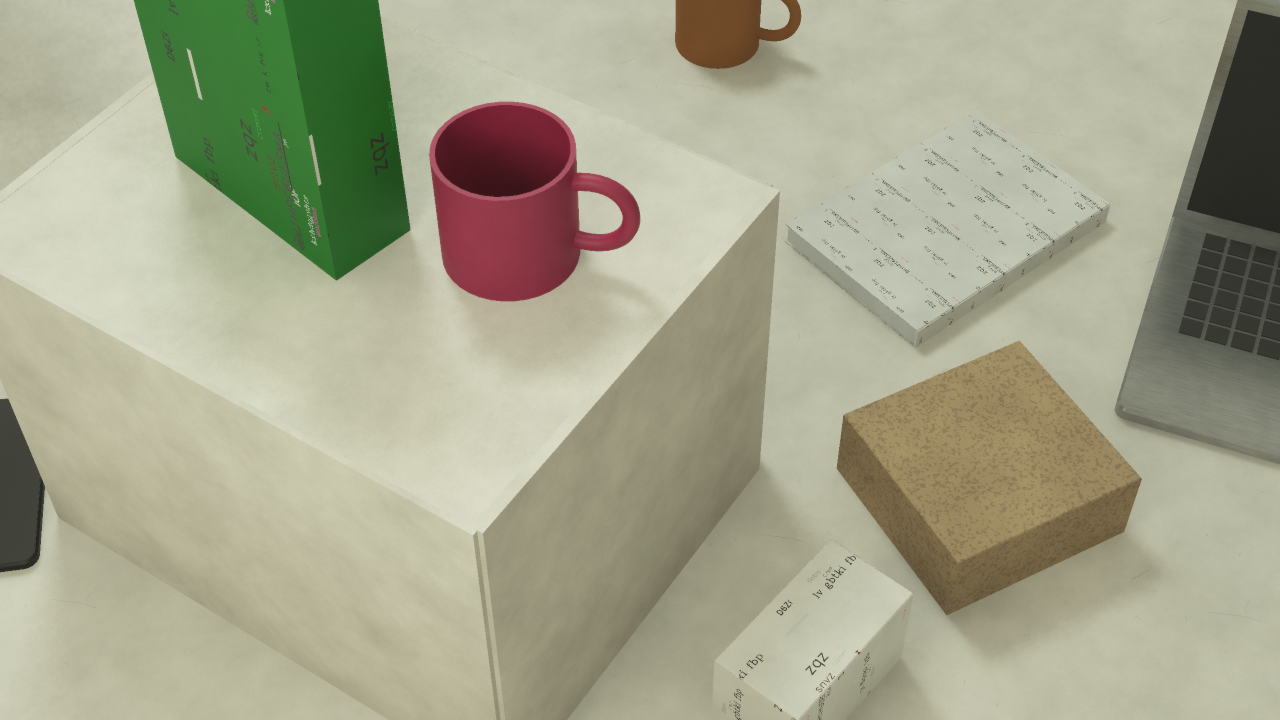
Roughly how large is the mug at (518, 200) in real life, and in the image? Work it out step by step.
Physical size ≈ 10.9 cm
Edge pixels: (463, 111), (567, 278)
Size in pixels = √((567 - 463)² + (278 - 111)²) = 197 px
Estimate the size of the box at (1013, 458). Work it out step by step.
Physical size ≈ 15.8 cm
Edge pixels: (878, 523), (1091, 422)
Size in pixels = √((1091 - 878)² + (523 - 422)²) = 236 px
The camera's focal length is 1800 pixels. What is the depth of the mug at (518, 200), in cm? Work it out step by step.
Depth = focal length × physical size / size in pixels = 1800 × 10.9 / 197 = 99.6 cm
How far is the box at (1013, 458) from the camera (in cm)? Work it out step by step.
Depth = focal length × physical size / size in pixels = 1800 × 15.8 / 236 = 120.5 cm
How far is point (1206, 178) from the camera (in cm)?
138.1
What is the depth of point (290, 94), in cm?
92.1
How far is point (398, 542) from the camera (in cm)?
95.5
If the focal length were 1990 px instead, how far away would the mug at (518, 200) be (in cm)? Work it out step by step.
Depth = focal length × physical size / size in pixels = 1990 × 10.9 / 197 = 110.1 cm
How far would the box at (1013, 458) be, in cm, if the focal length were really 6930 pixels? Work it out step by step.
Depth = focal length × physical size / size in pixels = 6930 × 15.8 / 236 = 464.0 cm
